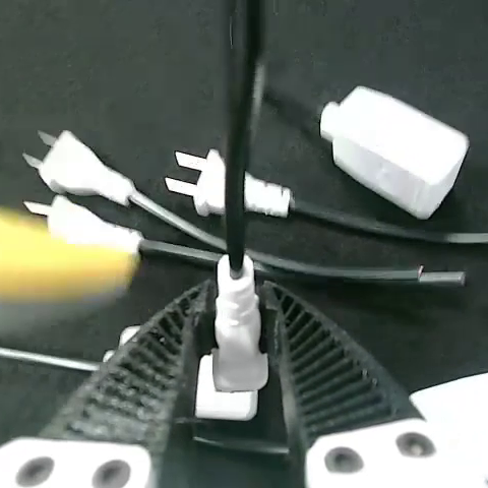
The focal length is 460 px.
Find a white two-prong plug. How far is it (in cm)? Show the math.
Location: (233, 322)
Endpoints: (215, 323), (260, 323)
Apparent span = 260 - 215 = 45 px
Actual span ≈ 1.2 cm
Distance from the camera = focal length × actual span / apparent span = 460 × 1.2 / 45 = 12.3 cm
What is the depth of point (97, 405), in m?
0.086
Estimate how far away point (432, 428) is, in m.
0.078
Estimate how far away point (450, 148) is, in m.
0.162
